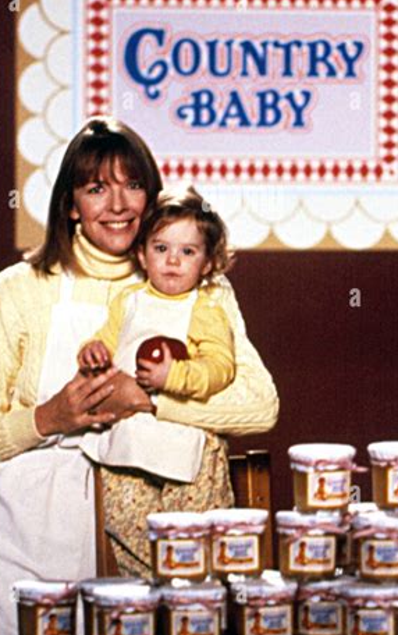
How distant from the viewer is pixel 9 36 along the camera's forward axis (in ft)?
16.0

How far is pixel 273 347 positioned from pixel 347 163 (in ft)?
1.73

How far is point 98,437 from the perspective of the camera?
4.71 meters

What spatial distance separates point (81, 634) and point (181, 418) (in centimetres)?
60

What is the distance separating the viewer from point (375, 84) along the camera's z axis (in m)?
4.92

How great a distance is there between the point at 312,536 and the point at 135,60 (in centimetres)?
138

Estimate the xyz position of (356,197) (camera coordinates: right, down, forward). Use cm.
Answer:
(42, -32, 494)

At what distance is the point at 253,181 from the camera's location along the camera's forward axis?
490 centimetres

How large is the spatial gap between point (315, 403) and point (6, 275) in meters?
0.89

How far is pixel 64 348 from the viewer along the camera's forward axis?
4736 mm

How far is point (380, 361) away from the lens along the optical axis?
4.95 m

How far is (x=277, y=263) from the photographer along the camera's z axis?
194 inches

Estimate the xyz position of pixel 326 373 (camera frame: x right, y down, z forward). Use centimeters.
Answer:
(34, 15, 494)

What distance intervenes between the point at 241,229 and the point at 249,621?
113 cm

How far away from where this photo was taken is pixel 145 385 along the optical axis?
4.66 m

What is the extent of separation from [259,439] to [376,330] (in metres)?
0.42

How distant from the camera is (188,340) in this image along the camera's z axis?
4657 millimetres

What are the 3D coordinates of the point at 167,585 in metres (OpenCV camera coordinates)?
(-0.07, 0.61, 4.26)
